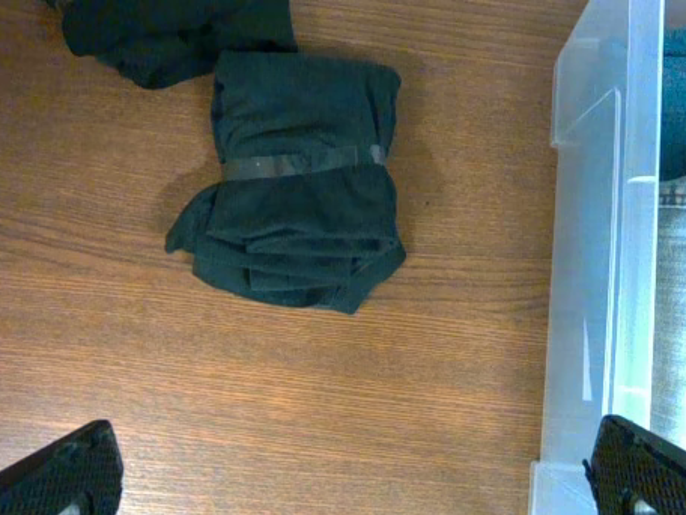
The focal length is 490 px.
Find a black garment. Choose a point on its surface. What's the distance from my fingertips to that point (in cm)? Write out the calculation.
Where the fingertips would meet: at (356, 445), depth ≈ 9.5 cm
Black garment: at (291, 238), depth ≈ 28.3 cm
Forward = object depth − fingertip depth = 28.3 − 9.5 = 18.8 cm
Right of the fingertips ≈ -4.0 cm
Down from the fingertips ≈ -5.3 cm
Total distance = √(forward² + right² + down²) = √(18.8² + (-4.0)² + (-5.3)²) = 19.9 cm
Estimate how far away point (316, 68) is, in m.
0.296
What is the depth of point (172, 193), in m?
0.327
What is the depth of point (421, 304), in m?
0.320
